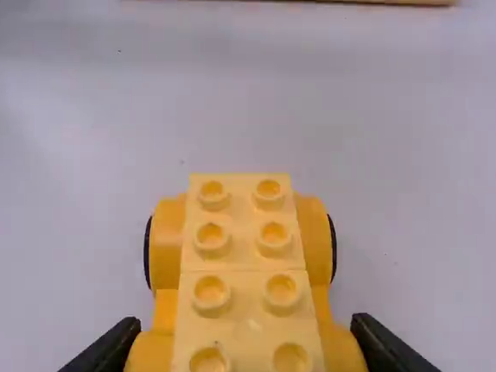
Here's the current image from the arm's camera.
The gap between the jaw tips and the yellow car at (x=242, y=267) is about 2.4 centimetres.
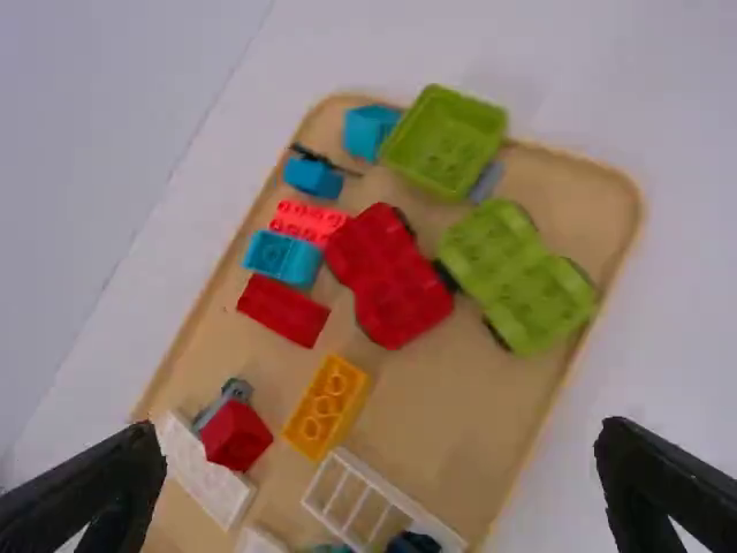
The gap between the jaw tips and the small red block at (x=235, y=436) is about 23.5 centimetres.
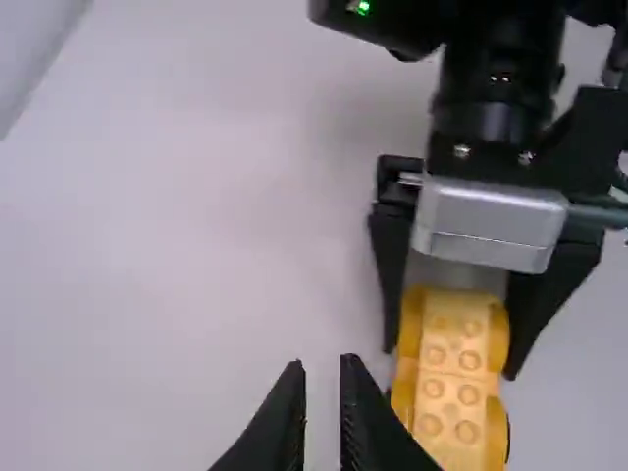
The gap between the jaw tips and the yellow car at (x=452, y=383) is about 11.0 centimetres.
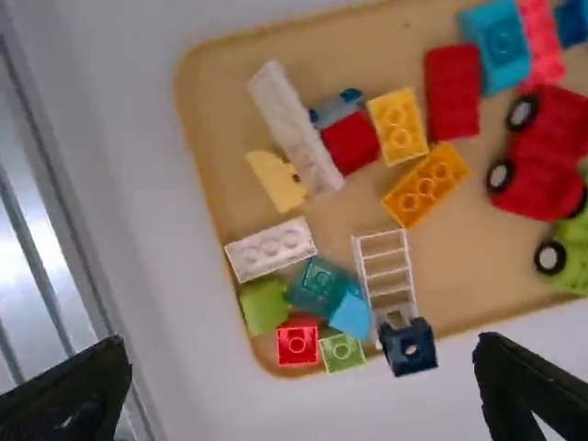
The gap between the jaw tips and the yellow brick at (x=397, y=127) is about 20.1 centimetres.
